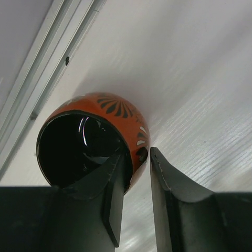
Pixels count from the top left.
left or right the dark red-orange cup at x=107, y=113: left
distance camera to the dark red-orange cup at x=107, y=113: 13 centimeters
